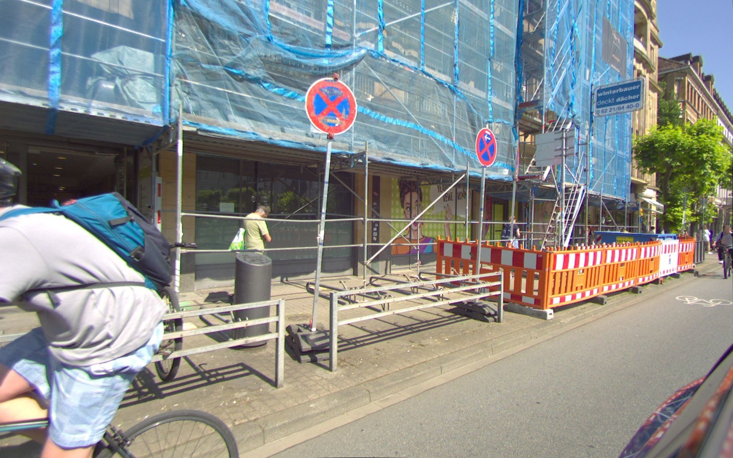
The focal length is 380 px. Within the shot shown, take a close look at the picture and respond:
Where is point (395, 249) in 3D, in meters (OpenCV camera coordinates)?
(0.97, 0.68, 10.84)

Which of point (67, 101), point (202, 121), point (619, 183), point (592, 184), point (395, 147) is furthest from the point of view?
point (619, 183)

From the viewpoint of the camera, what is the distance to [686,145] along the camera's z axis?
17.0 metres

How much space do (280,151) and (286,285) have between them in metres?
2.71

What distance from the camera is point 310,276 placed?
29.4ft

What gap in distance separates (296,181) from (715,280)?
41.5ft

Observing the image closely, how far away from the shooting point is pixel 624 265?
26.6 ft

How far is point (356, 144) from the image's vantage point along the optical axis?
7.07 meters

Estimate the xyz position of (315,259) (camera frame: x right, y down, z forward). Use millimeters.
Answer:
(-1115, 807, 9068)

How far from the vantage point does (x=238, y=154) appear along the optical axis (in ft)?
23.2

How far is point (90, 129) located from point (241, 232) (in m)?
2.37

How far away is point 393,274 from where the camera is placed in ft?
32.8

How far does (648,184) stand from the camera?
24537mm

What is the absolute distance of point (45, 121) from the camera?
4587 mm

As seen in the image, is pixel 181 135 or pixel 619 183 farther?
pixel 619 183

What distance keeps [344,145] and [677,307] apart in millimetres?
7085

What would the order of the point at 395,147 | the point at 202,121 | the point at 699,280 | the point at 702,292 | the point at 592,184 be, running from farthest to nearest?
the point at 592,184 > the point at 699,280 > the point at 702,292 > the point at 395,147 > the point at 202,121

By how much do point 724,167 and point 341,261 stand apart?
792 inches

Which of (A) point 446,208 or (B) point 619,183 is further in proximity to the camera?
(B) point 619,183

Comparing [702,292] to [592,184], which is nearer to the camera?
[702,292]

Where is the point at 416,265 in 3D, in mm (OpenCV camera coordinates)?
(1645, 1179, 11388)

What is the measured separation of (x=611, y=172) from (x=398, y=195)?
10.7 m

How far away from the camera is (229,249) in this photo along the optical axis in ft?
19.0
